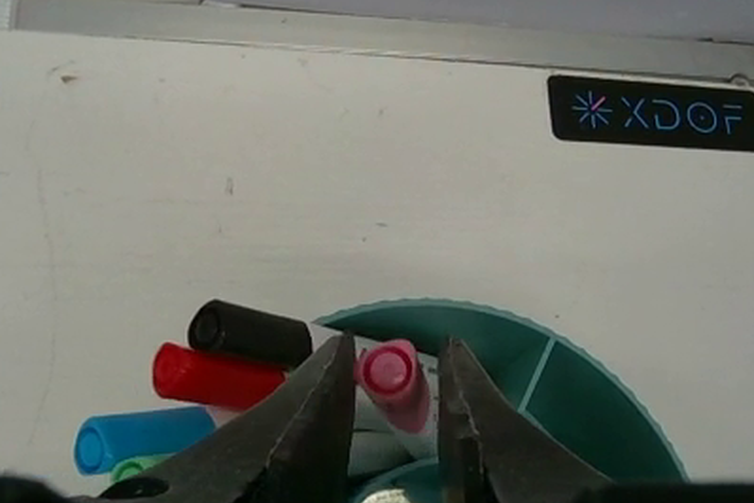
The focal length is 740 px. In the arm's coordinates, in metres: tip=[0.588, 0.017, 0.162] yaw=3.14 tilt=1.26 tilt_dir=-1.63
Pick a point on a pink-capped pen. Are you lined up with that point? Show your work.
Pink-capped pen: pixel (390, 375)
Spot straight below the gripper: (394, 356)
Offset right in the picture ~ -0.003 m
Offset up in the picture ~ -0.007 m
Picture right, in the arm's axes = (cos(yaw), sin(yaw)) = (cos(3.14), sin(3.14)) = (-1.000, 0.002)
Picture up, in the arm's axes = (-sin(yaw), cos(yaw)) = (-0.002, -1.000)
Move = offset right * picture right + offset up * picture up = -0.003 * (-1.000, 0.002) + (-0.007) * (-0.002, -1.000) = (0.003, 0.007) m
New position = tip + move = (0.588, 0.017) + (0.003, 0.007) = (0.591, 0.024) m
Length of the move = sqrt(0.003**2 + 0.007**2) = 0.008 m
Lined up (within 0.02 m)? 0.008 < 0.02, so yes
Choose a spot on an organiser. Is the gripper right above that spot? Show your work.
Organiser: pixel (577, 398)
Spot straight below the gripper: (394, 356)
Offset right in the picture ~ 0.062 m
Offset up in the picture ~ 0.006 m (measured in the arm's xy plane; from this camera angle, the point appears below the landing spot)
Picture right, in the arm's axes = (cos(yaw), sin(yaw)) = (cos(3.14), sin(3.14)) = (-1.000, 0.002)
Picture up, in the arm's axes = (-sin(yaw), cos(yaw)) = (-0.002, -1.000)
Move = offset right * picture right + offset up * picture up = 0.062 * (-1.000, 0.002) + 0.006 * (-0.002, -1.000) = (-0.062, -0.006) m
New position = tip + move = (0.588, 0.017) + (-0.062, -0.006) = (0.526, 0.011) m
Length of the move = sqrt((-0.062)**2 + (-0.006)**2) = 0.062 m
Lined up (within 0.02 m)? 0.062 >= 0.02, so no
